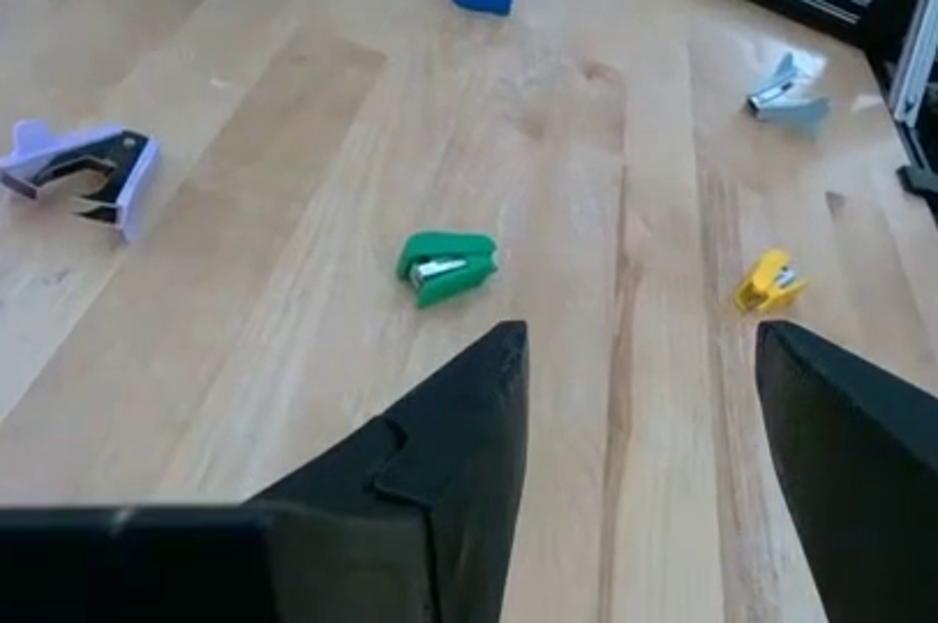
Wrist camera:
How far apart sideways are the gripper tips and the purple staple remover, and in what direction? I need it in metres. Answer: Left by 0.184 meters.
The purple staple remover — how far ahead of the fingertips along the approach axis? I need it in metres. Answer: 0.171 meters.
